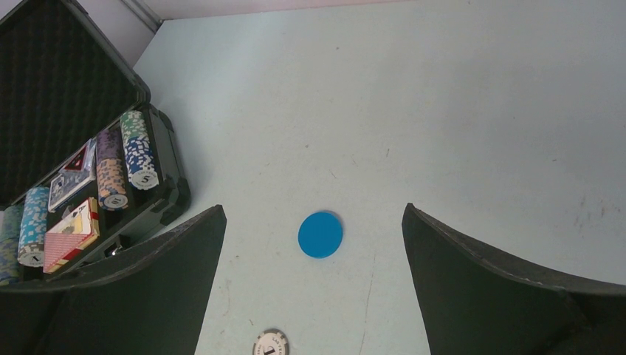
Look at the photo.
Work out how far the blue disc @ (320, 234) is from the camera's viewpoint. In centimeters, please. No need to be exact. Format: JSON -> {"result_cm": 34}
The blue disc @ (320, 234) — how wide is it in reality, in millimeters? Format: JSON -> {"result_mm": 49}
